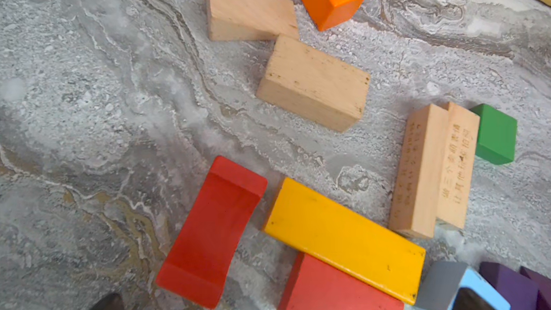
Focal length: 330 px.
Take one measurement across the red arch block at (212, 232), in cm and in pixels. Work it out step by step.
True size ≈ 2.8 cm
Endpoints: (186, 219), (237, 244)
Size in the image = √((237 − 186)² + (244 − 219)²) = 57 px
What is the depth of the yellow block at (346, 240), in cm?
18.3
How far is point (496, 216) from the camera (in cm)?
22.6
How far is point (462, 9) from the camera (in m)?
0.28
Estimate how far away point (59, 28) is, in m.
0.19
